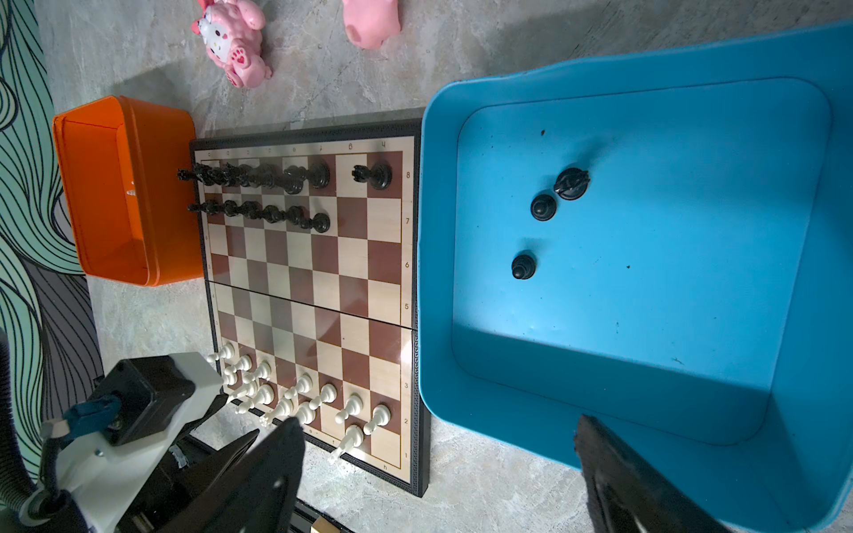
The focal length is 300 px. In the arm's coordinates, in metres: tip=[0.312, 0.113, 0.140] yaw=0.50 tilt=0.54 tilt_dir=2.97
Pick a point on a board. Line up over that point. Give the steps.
Board: at (314, 276)
Where the gripper would land: (514, 314)
Error right in the image: about -0.176 m
Error up in the image: about 0.013 m
Image right, in the arm's axes = (cos(yaw), sin(yaw)) = (cos(0.50), sin(0.50)) = (0.878, 0.479)
Image up, in the arm's axes = (-sin(yaw), cos(yaw)) = (-0.479, 0.878)
Move = error right * image right + error up * image up = -0.176 * (0.878, 0.479) + 0.013 * (-0.479, 0.878) = (-0.161, -0.073) m
Goal = tip + move = (0.312, 0.113) + (-0.161, -0.073) = (0.151, 0.040) m
Distance to move = sqrt((-0.161)^2 + (-0.073)^2) = 0.177 m
Lined up to begin with (within 0.02 m)? 0.177 >= 0.02, so no
